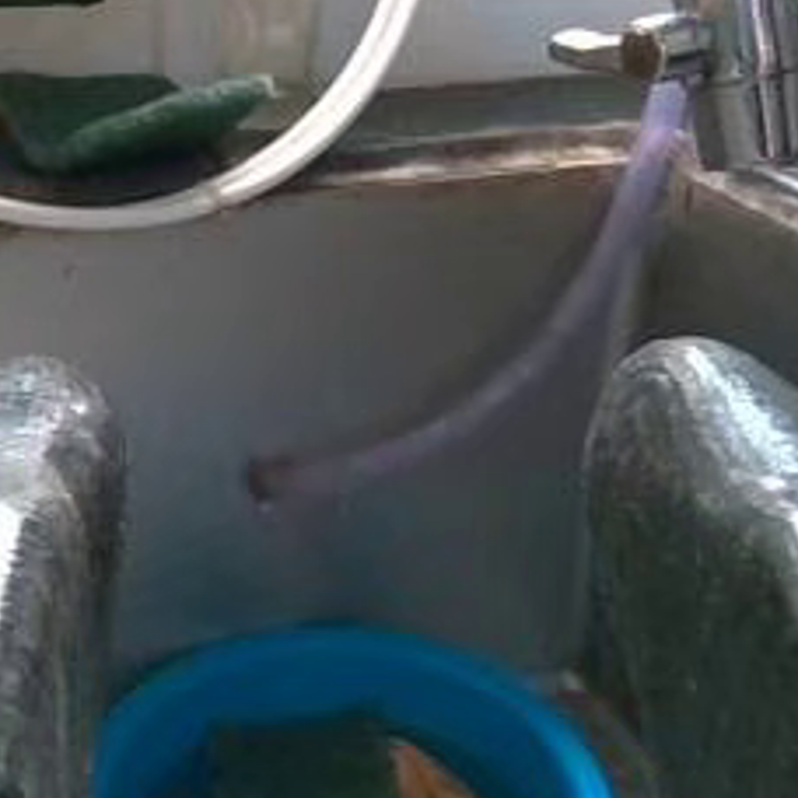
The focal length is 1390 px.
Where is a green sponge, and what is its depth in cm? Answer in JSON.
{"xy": [75, 124], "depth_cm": 41.3}
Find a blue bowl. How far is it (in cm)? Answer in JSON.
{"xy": [446, 701], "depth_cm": 46.5}
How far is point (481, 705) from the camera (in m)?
0.458
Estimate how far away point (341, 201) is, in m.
0.434
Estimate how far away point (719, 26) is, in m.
0.278
